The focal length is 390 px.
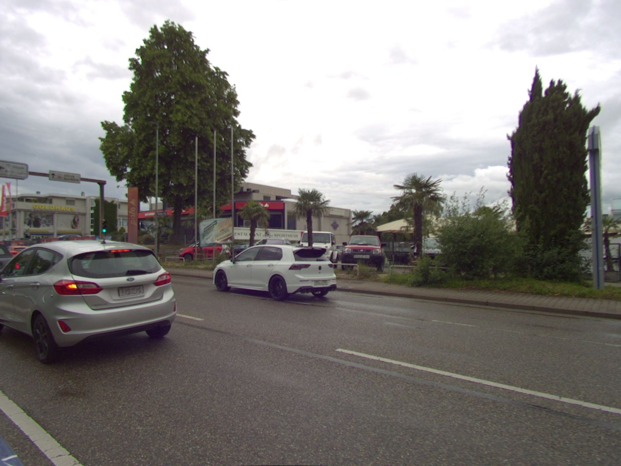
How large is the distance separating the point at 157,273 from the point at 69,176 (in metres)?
22.9

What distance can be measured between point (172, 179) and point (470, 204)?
21.5m

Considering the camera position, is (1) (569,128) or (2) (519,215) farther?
(1) (569,128)

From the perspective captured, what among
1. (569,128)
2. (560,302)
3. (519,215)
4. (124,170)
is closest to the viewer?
(560,302)

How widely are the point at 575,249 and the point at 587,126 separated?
4187mm

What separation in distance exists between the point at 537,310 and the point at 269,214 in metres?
13.7

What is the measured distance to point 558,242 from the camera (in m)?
13.4

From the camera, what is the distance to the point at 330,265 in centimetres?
950

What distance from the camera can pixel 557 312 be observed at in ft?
30.4

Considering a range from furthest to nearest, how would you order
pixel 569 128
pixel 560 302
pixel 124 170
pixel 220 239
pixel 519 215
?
pixel 124 170
pixel 220 239
pixel 569 128
pixel 519 215
pixel 560 302

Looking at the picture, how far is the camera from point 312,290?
9.17m

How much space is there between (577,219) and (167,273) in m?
13.3

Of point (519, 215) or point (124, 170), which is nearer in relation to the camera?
point (519, 215)

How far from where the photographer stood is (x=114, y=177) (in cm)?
2954

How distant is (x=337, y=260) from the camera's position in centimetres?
977

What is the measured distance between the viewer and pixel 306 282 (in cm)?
924

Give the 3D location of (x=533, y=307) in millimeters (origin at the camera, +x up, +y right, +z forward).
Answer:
(-1722, 5256, 9561)

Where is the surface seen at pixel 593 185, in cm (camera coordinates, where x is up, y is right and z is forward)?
(140, 856, 1235)

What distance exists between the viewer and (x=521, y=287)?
11819 millimetres

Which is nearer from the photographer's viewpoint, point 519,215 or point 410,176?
point 519,215

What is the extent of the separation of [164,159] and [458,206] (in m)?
21.5

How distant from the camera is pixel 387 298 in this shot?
1102 centimetres

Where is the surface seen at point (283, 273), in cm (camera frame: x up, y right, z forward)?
(-101, -71, 975)
